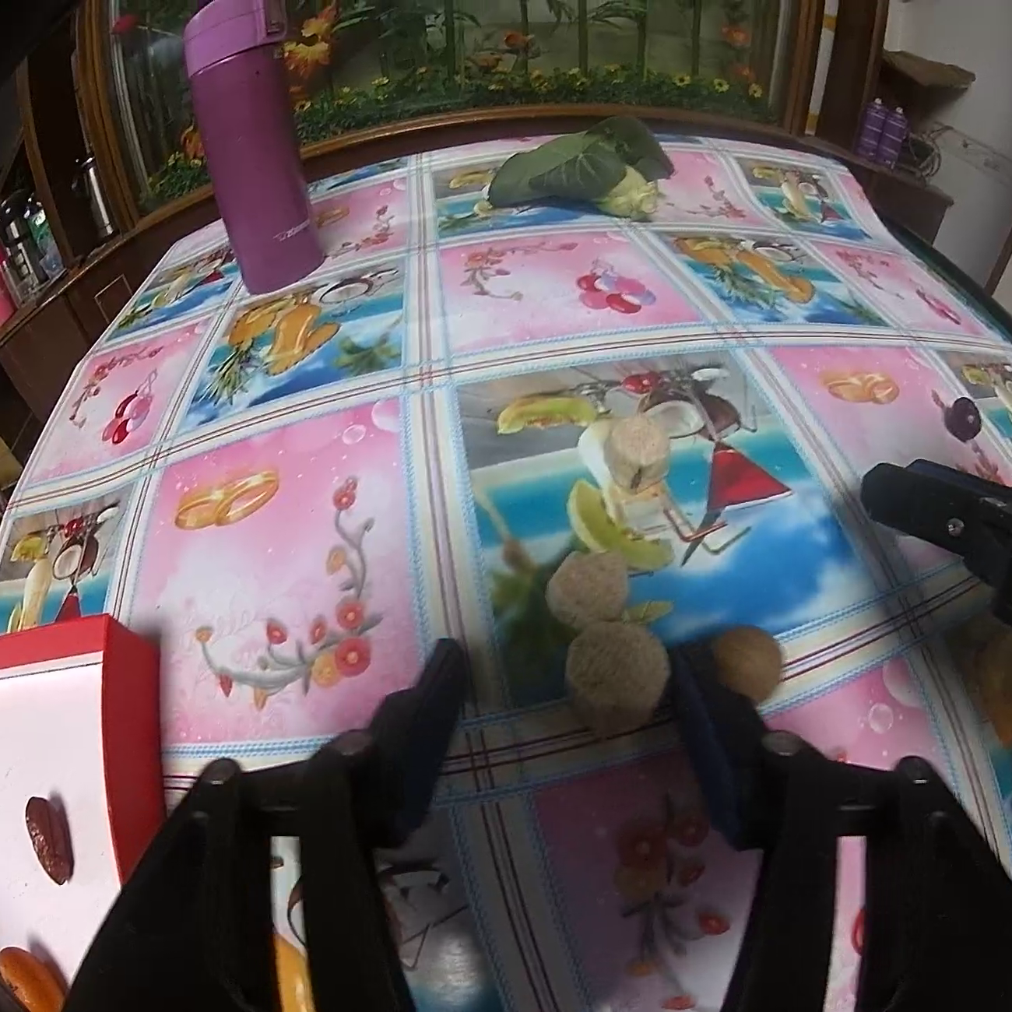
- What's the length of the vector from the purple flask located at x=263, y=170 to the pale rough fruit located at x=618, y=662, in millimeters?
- 326 mm
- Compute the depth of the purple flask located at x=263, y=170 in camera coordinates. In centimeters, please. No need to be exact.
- 18 cm
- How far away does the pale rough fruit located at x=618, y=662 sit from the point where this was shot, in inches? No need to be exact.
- 4 in
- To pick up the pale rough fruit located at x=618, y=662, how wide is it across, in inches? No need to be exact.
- 1 in
